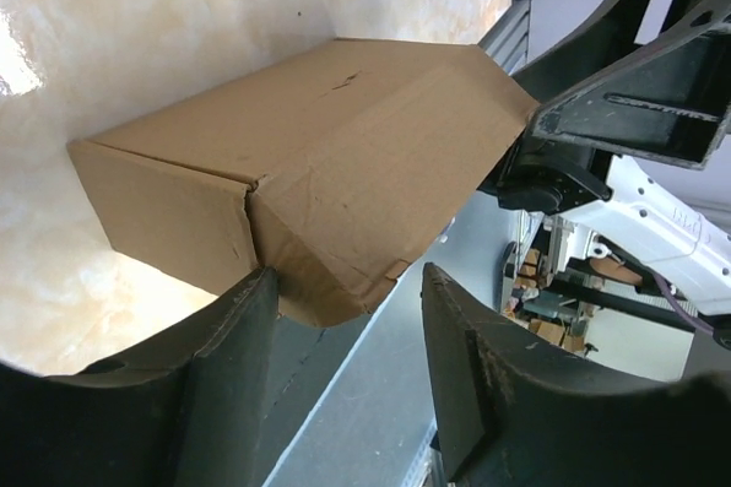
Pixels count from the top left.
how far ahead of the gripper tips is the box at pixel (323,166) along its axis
approximately 1.1 inches

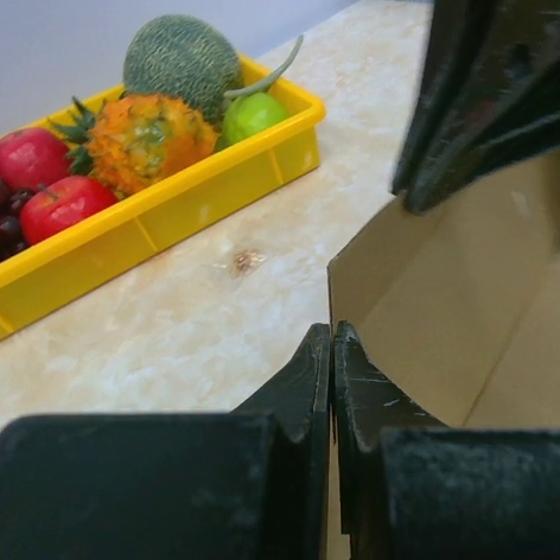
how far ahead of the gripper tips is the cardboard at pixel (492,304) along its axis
approximately 2.9 inches

